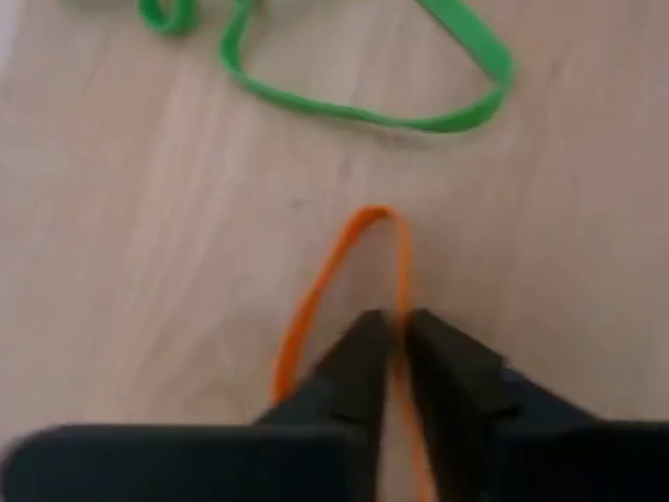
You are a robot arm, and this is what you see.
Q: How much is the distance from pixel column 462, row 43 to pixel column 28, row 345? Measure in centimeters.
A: That's roughly 13.1 cm.
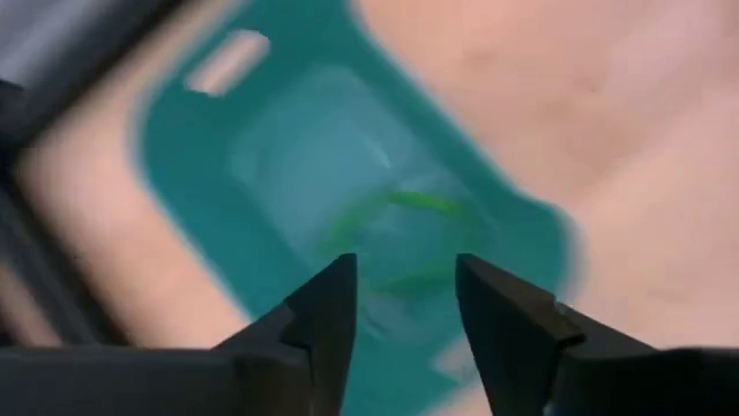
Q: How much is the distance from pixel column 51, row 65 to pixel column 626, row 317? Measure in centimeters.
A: That's roughly 30.6 cm.
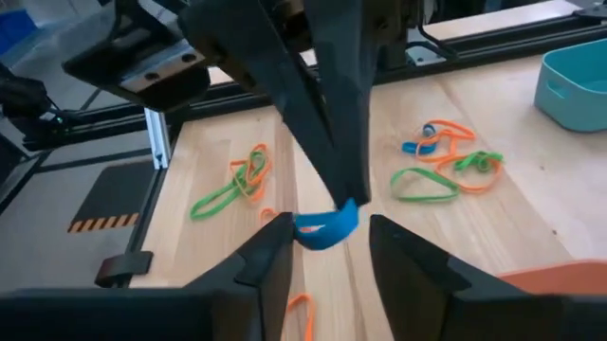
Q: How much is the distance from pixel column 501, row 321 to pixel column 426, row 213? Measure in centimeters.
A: That's roughly 29.0 cm.
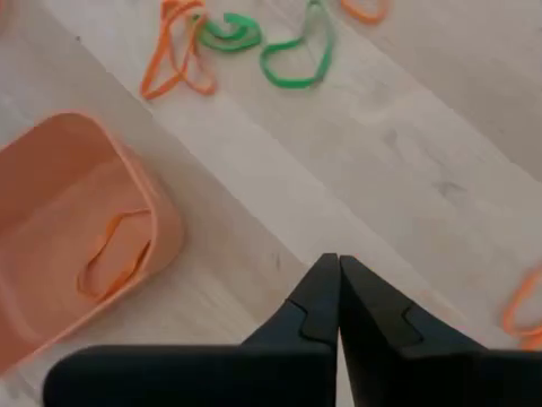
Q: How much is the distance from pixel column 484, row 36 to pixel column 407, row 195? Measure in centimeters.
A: That's roughly 12.0 cm.
